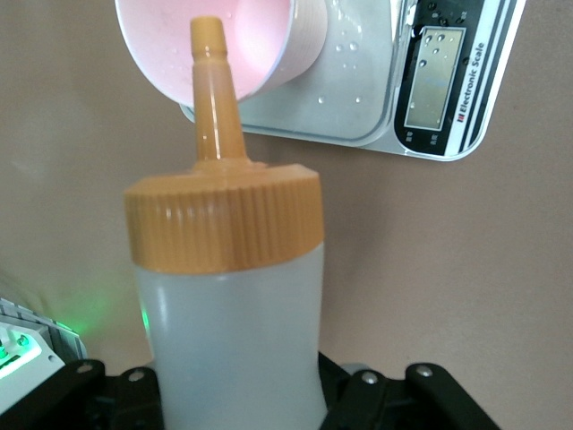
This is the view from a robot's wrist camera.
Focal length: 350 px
From the camera, how far is the sauce bottle @ (232,331)? [mm] Just the number.

84

Need the camera-distance difference: the spot at pixel (356,263) minus the spot at pixel (158,259). [mm] Just the number.

201

As seen in the photo, which lies farther from the camera: the spot at pixel (524,64) or the spot at pixel (348,310)?

spot at pixel (348,310)

what depth is the spot at pixel (97,258) at
[mm] Just the number.

398

What's the distance between the spot at pixel (231,121) and the sauce bottle @ (232,331)? [mm] Just the number.

56

